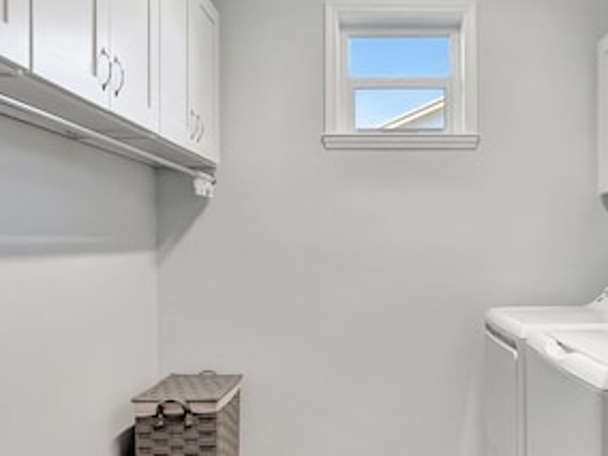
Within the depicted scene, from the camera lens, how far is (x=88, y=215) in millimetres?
2490

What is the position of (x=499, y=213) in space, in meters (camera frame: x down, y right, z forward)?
(-0.07, 0.93, 3.06)

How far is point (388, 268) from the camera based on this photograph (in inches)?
123

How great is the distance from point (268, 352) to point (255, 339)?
9cm

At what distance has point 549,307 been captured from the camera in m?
2.93

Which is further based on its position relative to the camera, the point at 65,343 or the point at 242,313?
the point at 242,313

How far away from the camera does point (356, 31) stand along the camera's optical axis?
3.28 metres

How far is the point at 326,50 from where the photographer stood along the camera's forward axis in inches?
125

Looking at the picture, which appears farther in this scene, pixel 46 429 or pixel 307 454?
pixel 307 454

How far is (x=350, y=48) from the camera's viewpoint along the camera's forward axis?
3286 millimetres

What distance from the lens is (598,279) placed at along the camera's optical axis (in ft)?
9.76

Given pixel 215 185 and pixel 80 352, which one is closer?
pixel 80 352

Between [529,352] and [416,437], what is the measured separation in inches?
45.1

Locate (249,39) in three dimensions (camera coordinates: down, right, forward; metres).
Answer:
(-0.88, -0.24, 3.21)

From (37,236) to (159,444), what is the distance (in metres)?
1.00

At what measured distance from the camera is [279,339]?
125 inches

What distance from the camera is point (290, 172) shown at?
10.4 ft

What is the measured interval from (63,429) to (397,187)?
5.61 ft

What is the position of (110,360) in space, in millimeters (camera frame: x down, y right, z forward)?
(510, -724, 2655)

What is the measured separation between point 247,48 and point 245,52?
2 cm

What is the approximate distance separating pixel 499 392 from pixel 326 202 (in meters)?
1.19
